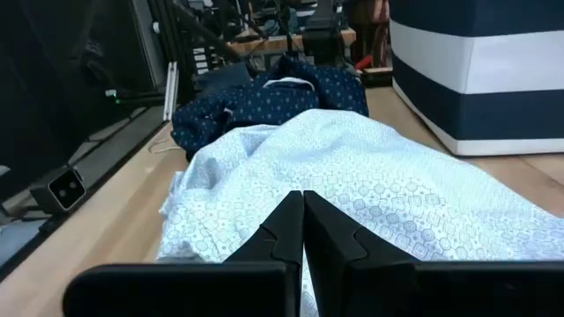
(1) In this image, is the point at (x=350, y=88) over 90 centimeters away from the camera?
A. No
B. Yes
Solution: A
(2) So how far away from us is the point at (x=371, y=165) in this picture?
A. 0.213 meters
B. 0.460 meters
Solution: A
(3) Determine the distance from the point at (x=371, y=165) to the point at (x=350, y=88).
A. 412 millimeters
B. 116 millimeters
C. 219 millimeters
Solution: C
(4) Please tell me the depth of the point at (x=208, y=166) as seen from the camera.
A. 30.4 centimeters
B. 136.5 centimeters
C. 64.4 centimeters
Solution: A
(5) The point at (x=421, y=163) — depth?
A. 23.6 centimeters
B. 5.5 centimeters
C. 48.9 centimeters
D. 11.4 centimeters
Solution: A
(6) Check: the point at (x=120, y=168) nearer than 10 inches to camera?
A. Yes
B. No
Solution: B
